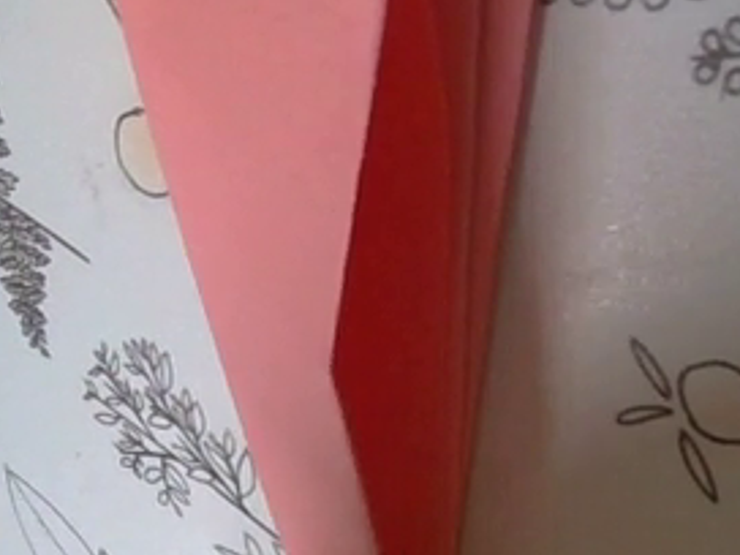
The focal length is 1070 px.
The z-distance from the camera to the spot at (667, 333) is 6.6 centimeters.
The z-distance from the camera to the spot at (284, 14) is 7.5 centimeters.
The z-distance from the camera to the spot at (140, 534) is 11.3 centimeters.
